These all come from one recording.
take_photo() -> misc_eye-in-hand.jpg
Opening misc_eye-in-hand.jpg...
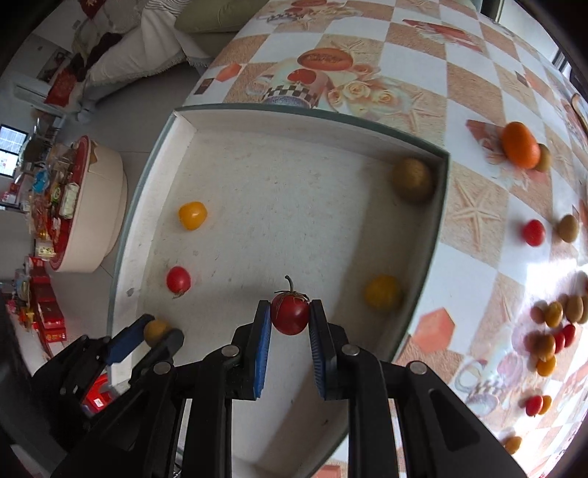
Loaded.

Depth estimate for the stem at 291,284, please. roughly 0.139 m
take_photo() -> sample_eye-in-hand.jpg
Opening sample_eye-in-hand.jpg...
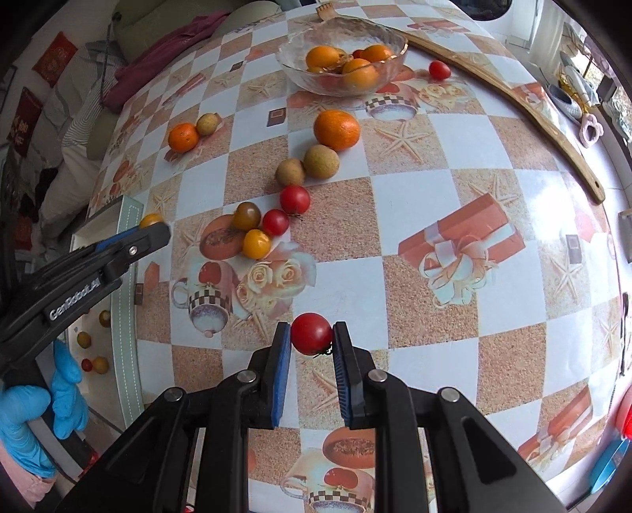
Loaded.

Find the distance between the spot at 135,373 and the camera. roughly 0.207 m
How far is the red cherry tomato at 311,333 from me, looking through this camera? roughly 0.108 m
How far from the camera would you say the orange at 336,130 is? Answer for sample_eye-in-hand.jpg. roughly 0.158 m
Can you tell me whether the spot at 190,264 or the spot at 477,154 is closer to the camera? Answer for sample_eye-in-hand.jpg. the spot at 477,154
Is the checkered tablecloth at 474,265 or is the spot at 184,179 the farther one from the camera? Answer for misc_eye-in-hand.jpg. the spot at 184,179
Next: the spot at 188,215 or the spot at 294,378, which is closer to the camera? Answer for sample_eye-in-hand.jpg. the spot at 294,378
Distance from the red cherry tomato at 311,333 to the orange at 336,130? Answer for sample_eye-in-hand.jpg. roughly 0.142 m
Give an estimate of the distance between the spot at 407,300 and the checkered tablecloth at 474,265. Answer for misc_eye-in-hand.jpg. roughly 0.066 m
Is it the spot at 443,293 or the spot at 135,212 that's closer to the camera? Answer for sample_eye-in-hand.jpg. the spot at 443,293
